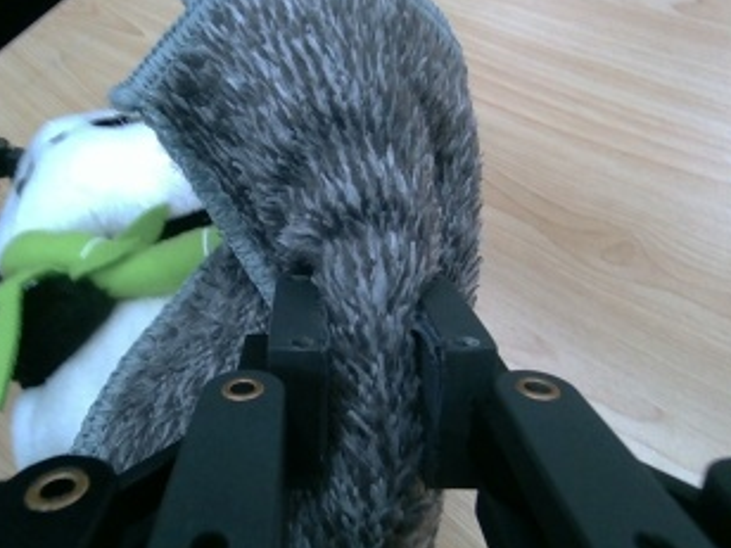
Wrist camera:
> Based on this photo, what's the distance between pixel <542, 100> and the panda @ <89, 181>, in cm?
around 24 centimetres
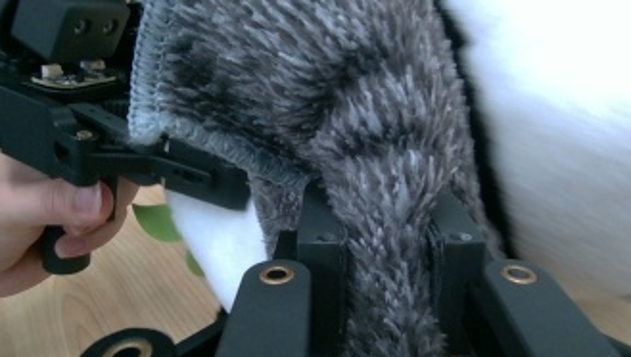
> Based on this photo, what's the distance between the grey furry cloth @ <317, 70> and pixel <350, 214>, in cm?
around 3 centimetres
